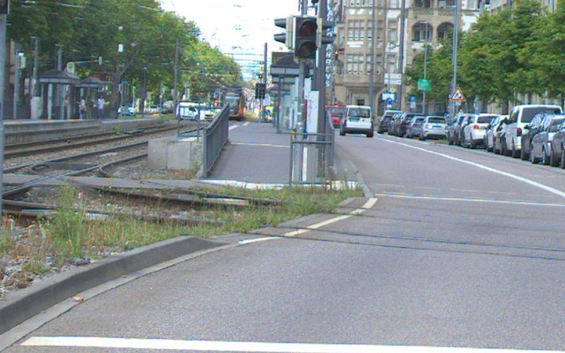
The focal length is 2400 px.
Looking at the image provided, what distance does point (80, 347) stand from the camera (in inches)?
555

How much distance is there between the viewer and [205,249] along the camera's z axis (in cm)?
2211

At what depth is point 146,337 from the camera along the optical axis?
48.0 ft

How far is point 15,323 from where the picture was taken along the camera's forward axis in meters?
14.6

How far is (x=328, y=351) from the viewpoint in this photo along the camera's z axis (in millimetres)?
14138

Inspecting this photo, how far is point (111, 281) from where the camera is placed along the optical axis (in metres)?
18.2

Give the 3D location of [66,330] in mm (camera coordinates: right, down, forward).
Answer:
(-1353, 963, 15137)

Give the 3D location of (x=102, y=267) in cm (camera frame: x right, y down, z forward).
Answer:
(-138, 69, 1846)

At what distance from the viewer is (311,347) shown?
14389mm

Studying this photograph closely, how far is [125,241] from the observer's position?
20925 millimetres

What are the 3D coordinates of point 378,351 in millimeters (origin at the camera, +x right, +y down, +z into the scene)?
(566, 1033, 14241)

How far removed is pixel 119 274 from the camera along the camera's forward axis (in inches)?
728
